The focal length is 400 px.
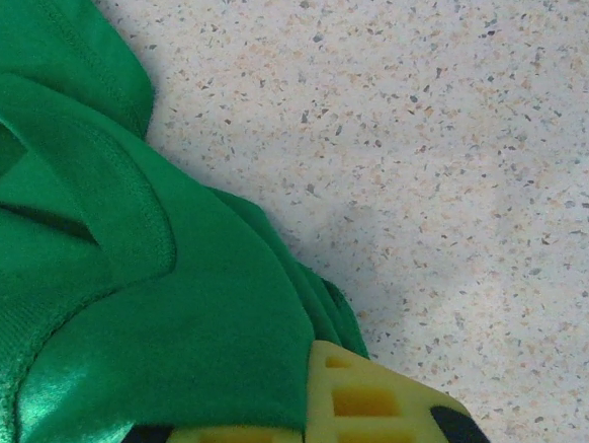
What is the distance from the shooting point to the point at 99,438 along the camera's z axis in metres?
0.062

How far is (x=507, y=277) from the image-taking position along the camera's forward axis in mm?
161

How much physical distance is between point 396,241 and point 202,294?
0.342ft

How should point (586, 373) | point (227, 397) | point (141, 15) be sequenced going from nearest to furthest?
1. point (227, 397)
2. point (586, 373)
3. point (141, 15)

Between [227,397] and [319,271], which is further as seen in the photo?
[319,271]

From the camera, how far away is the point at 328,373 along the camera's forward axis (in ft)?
0.246

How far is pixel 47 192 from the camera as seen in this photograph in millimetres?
145

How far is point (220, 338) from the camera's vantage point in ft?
0.242

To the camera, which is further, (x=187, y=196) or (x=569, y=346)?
(x=569, y=346)

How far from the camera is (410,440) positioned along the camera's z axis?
0.189ft

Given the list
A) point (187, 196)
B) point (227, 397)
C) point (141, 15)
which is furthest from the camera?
point (141, 15)

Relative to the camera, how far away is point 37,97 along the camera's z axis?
15.5 cm

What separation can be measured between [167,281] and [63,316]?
0.070ft

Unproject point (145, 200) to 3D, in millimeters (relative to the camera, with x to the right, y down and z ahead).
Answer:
(-40, -6, 108)

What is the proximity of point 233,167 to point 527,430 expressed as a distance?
0.163 m

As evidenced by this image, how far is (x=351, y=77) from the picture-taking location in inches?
6.80

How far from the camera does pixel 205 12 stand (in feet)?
0.599

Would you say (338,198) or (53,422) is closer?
(53,422)

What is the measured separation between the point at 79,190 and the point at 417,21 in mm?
151

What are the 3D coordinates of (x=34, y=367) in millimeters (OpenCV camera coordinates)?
(-50, 28, 76)

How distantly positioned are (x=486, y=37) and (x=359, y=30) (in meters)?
0.054

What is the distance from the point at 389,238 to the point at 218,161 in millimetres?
82

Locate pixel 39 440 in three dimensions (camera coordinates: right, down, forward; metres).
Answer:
(-0.043, 0.037, 0.067)
